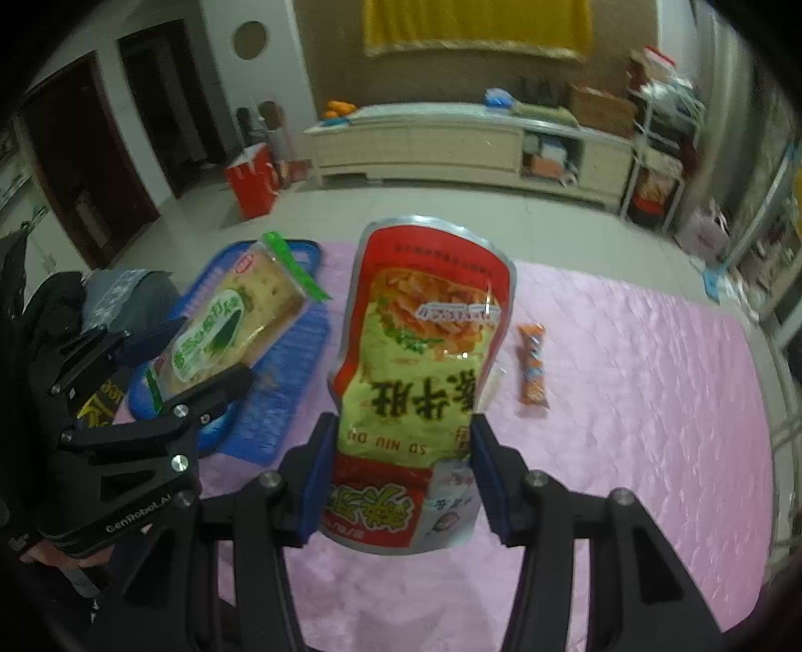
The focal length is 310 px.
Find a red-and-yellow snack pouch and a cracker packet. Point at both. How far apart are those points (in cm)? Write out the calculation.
Red-and-yellow snack pouch: pixel (426, 351), depth ≈ 10.7 cm
Cracker packet: pixel (226, 326), depth ≈ 14.3 cm
Offset in the image plane ≈ 10.2 cm
Depth offset = 14.3 - 10.7 = 3.6 cm
Distance = sqrt(offset in the image plane^2 + depth offset^2) = sqrt(10.2^2 + 3.6^2) = 10.8 cm
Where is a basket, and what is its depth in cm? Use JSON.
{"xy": [281, 401], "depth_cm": 33.2}
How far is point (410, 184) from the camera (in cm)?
150.7
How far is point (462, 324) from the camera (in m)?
0.112
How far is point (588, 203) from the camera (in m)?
1.300
